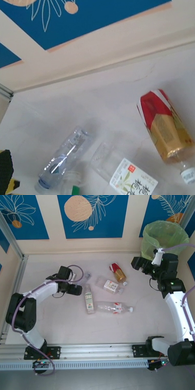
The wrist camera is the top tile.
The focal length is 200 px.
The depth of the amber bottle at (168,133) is 0.354 m.
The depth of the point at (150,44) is 0.555 m.
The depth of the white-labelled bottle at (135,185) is 0.356 m.
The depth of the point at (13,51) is 0.702 m.
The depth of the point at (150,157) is 0.416 m.
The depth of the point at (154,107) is 0.393 m.
